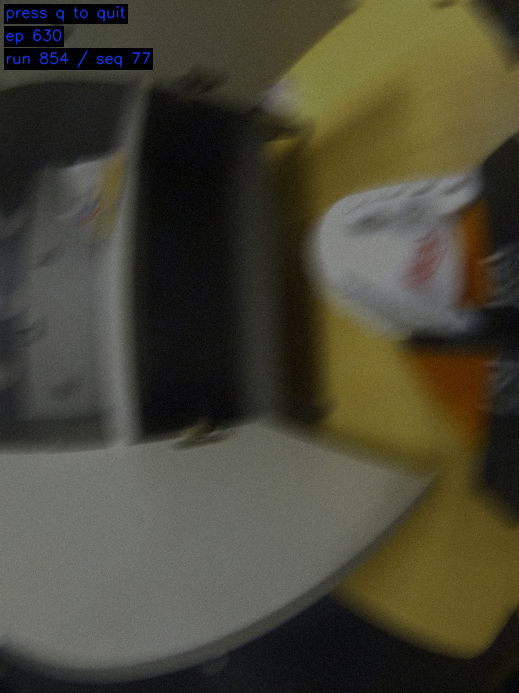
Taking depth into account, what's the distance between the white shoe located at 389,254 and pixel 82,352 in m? 0.57
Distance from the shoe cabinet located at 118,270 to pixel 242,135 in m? 0.30
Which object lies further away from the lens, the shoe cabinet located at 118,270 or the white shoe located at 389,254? shoe cabinet
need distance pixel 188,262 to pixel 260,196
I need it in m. 0.28
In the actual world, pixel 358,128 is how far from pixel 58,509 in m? 0.58
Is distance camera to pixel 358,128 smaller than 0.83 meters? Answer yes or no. Yes
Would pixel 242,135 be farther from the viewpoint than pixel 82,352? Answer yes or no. No
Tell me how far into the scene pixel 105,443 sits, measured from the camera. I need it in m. 0.35
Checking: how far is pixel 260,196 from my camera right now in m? 0.38
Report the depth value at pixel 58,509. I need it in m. 0.16
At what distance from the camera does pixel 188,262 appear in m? 0.60
